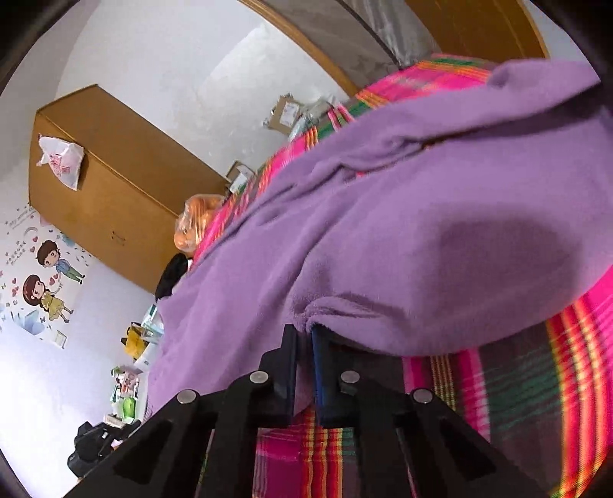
proximity winner the spot at (129, 248) vs the spot at (312, 125) ... the spot at (312, 125)
the spot at (353, 128) camera depth ... 20.6 cm
range delta the spot at (348, 90) minus the spot at (456, 148) ... 88.7 cm
closer one (the spot at (351, 467), the spot at (230, 108)) ... the spot at (351, 467)
